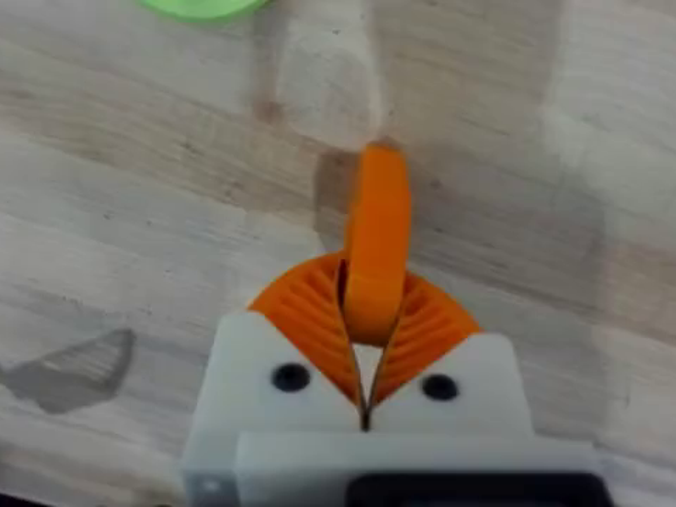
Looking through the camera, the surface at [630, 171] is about 22 centimeters away.
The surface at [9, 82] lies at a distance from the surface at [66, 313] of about 13 centimeters.
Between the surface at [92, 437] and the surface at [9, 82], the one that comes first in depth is the surface at [9, 82].
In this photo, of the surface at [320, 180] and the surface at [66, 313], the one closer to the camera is the surface at [320, 180].
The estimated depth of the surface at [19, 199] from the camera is 26 centimeters.
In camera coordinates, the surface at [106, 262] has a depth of 28 centimeters.
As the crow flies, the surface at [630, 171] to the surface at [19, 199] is 29 centimeters.
